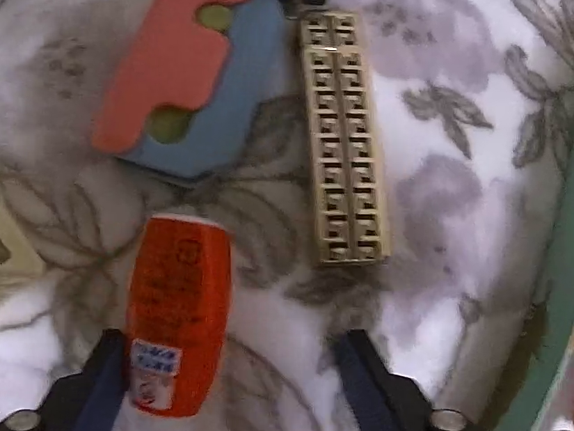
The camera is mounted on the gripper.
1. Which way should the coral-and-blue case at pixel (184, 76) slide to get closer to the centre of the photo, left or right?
right
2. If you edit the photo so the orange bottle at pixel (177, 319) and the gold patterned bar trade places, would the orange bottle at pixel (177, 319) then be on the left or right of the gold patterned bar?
right
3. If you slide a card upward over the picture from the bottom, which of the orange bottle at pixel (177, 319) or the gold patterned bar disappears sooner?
the orange bottle
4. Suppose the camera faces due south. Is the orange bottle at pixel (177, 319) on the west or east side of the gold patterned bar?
east
